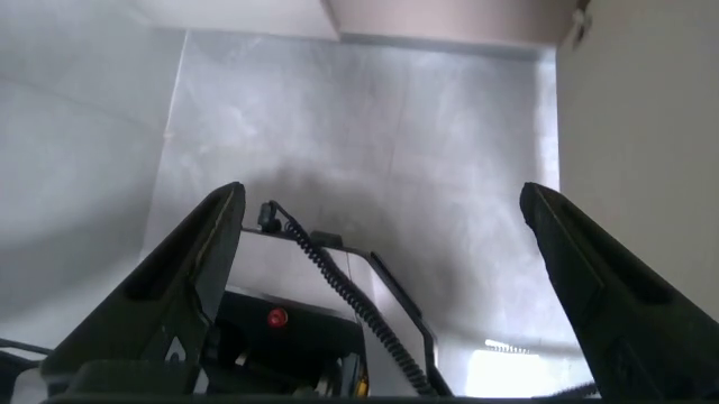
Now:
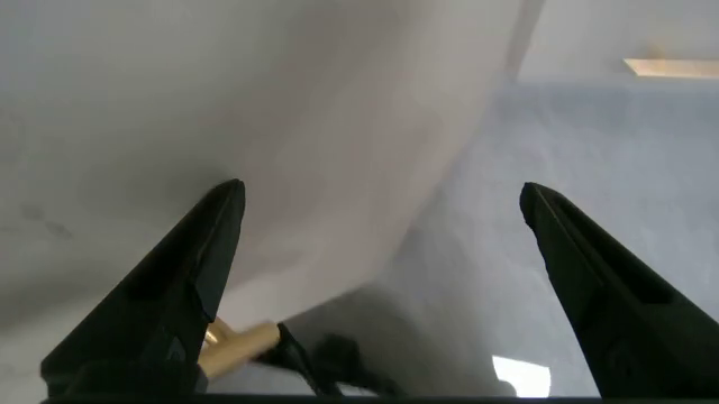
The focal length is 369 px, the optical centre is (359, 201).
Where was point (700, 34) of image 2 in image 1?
out of view
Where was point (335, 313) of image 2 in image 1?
hidden
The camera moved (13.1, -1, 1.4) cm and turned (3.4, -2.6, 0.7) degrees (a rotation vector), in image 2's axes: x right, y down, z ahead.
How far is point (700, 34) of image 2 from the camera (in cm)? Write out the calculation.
Match in image 1: out of view, so can't triangulate
Depth ≈ 41.4 cm
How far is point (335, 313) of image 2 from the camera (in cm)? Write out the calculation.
Match in image 1: hidden, so can't triangulate
Depth ≈ 73.1 cm
